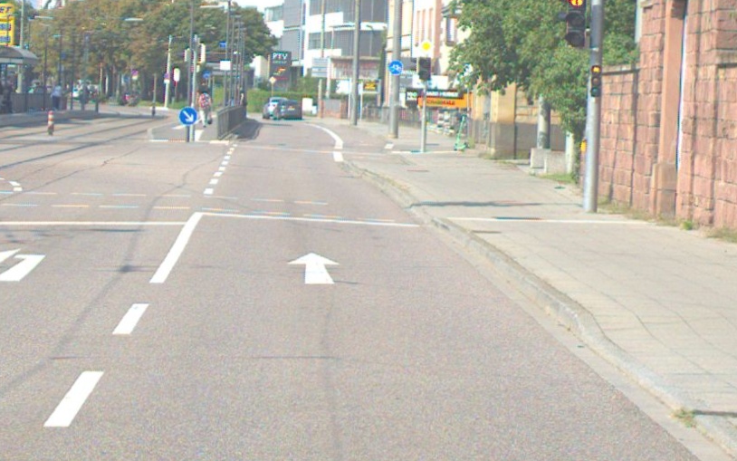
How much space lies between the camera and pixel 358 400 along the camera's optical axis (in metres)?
16.4

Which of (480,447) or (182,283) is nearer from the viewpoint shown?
(480,447)

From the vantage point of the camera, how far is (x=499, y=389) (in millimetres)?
17078

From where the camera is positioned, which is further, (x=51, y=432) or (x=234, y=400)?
(x=234, y=400)

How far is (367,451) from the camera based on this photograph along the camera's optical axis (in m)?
14.0

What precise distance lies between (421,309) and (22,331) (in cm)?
358

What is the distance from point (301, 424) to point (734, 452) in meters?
2.19

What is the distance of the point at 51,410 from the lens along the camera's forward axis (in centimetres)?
1571

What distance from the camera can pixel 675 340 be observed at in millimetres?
20200

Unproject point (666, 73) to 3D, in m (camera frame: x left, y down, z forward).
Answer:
(-4.21, -2.20, 43.98)

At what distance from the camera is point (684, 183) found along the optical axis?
4091 cm

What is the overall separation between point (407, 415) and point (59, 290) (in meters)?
10.0

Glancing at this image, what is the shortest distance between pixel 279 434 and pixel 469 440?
90 cm

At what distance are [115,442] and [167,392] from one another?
2.23 metres

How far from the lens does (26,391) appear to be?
54.7ft

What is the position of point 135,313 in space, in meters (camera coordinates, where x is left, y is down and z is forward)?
(1.72, 0.61, 22.85)

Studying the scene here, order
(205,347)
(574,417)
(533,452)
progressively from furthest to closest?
(205,347), (574,417), (533,452)

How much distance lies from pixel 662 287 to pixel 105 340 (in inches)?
231

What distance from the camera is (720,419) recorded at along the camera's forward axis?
15194mm

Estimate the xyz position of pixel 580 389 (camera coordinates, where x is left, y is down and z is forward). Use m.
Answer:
(-1.17, 0.87, 17.14)

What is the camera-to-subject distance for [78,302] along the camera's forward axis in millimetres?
23964

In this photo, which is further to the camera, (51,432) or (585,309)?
(585,309)

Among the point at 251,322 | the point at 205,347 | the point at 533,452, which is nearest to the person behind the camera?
the point at 533,452
